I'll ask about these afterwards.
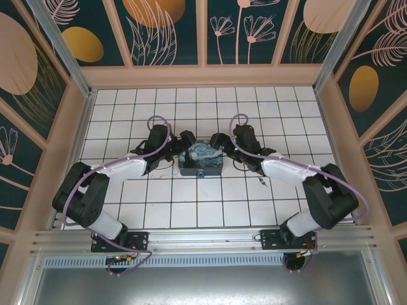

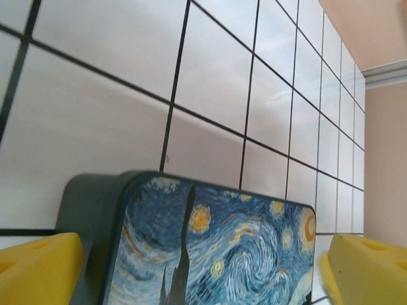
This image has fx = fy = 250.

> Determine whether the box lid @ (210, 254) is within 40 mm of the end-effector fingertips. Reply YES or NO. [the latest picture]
YES
